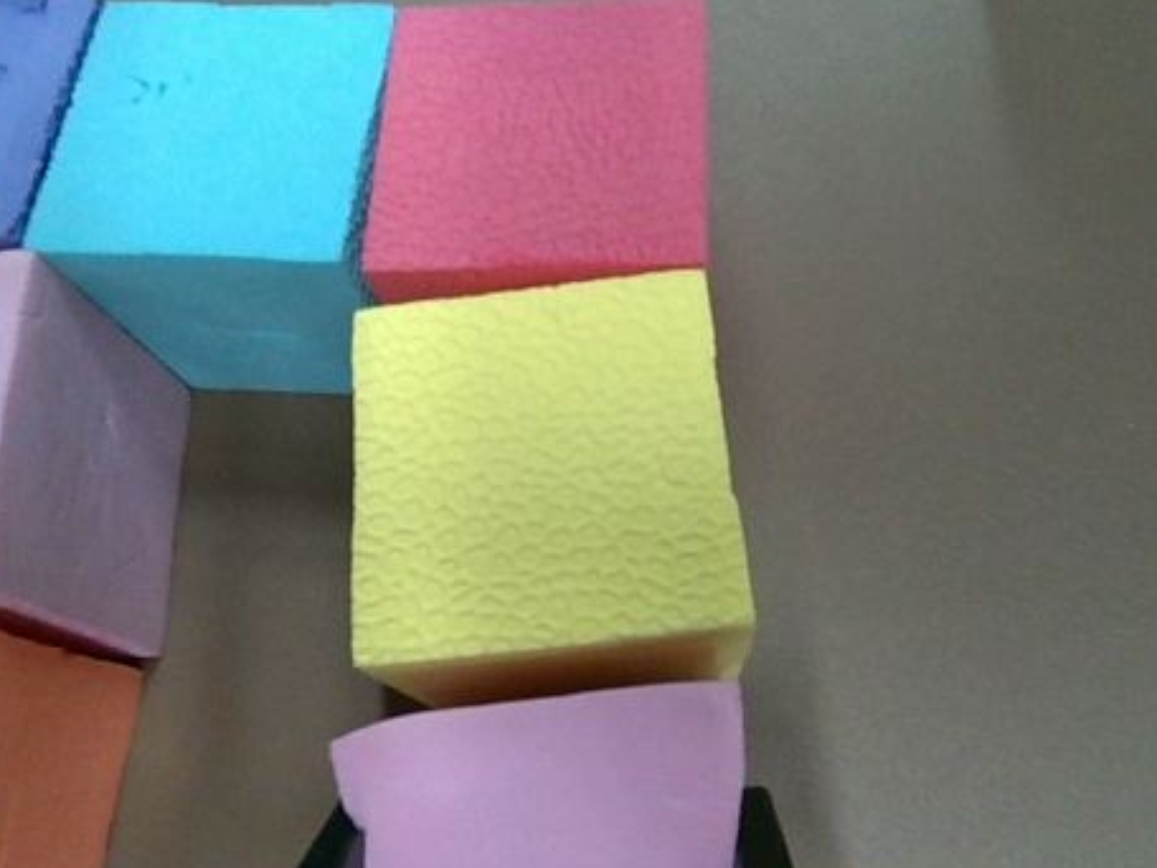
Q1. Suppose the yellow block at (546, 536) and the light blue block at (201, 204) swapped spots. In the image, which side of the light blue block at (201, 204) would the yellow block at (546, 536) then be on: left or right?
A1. Left.

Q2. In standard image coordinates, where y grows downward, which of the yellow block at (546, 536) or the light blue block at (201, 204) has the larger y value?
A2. The yellow block.

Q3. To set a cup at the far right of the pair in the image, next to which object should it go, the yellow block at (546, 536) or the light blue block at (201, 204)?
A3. The yellow block.

